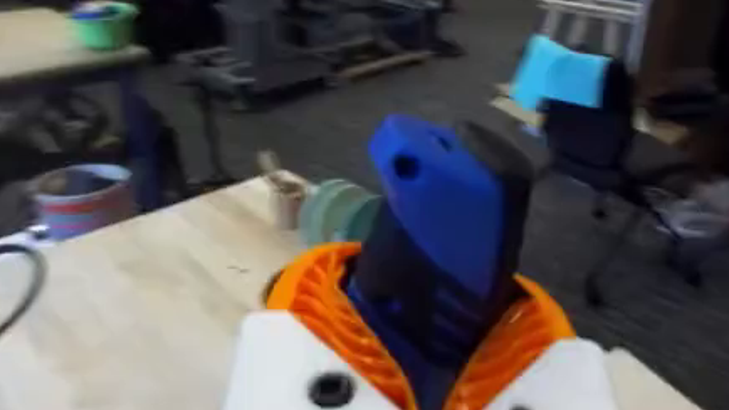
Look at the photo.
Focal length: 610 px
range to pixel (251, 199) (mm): 1081
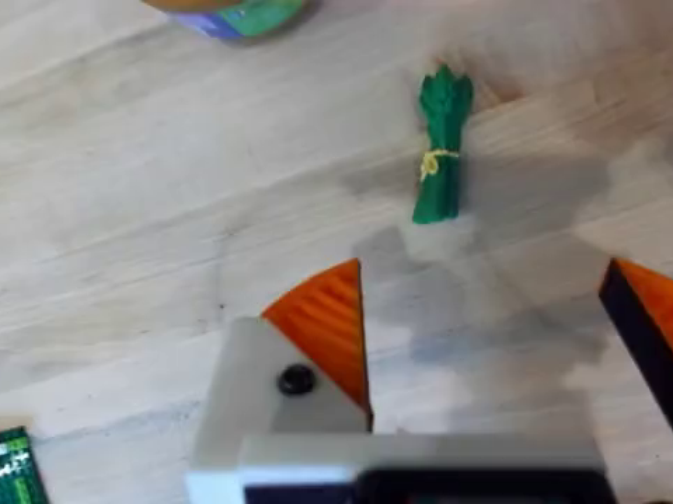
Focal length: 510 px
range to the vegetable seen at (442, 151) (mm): 322
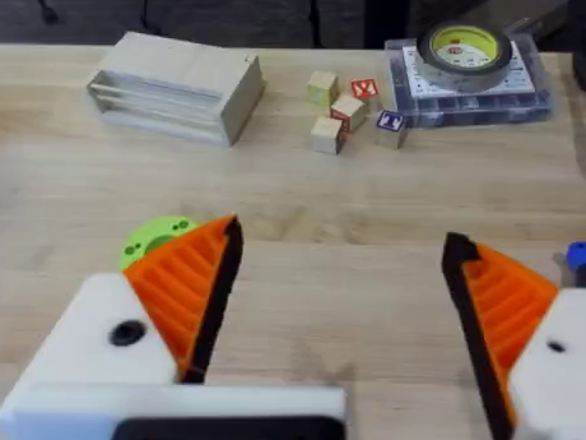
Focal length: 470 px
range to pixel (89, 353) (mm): 147
